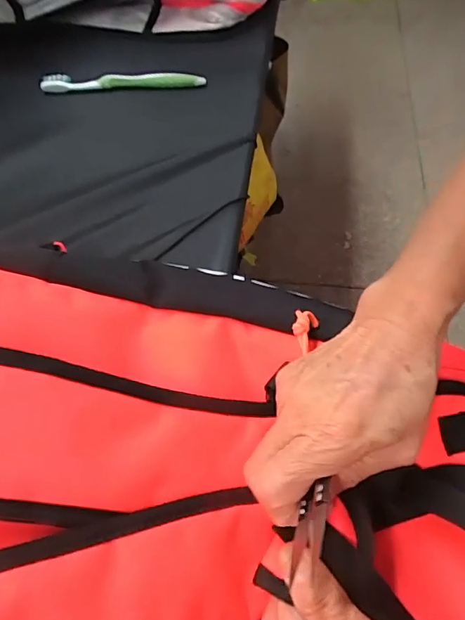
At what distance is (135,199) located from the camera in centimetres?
40.8

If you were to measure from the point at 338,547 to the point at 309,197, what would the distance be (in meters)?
1.272

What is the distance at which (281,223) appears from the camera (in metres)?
1.434

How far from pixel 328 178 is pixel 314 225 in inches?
6.13

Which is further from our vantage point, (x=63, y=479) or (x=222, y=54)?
(x=222, y=54)

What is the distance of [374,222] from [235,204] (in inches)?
47.49

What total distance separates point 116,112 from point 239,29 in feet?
0.709

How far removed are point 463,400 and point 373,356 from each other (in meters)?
0.114

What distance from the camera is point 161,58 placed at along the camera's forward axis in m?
0.608

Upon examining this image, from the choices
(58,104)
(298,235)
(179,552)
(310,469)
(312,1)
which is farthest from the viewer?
(312,1)

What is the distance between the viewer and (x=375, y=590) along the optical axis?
227 millimetres

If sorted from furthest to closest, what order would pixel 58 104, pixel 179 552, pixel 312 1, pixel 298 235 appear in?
pixel 312 1 → pixel 298 235 → pixel 58 104 → pixel 179 552

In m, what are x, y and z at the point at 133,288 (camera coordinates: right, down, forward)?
(-0.070, -0.015, 0.320)

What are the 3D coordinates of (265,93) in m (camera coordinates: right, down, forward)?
(0.070, -0.462, 0.958)

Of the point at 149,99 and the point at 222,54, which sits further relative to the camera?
the point at 222,54

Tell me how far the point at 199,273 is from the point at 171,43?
416 mm

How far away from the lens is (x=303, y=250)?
1.521 metres

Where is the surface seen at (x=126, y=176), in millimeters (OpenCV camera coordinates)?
(-101, -127, 427)

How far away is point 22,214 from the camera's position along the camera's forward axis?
0.405 meters

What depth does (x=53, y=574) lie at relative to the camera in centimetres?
19.8

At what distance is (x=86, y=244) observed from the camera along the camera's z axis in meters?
0.377

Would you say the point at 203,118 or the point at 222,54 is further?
the point at 222,54

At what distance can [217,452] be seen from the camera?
268 mm
